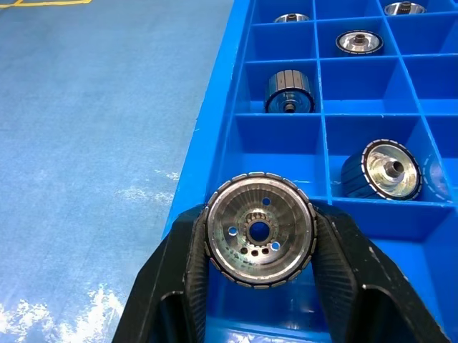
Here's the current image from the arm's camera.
What width must the gripper clear to close on the metal roller in inches?
about 1.4 in
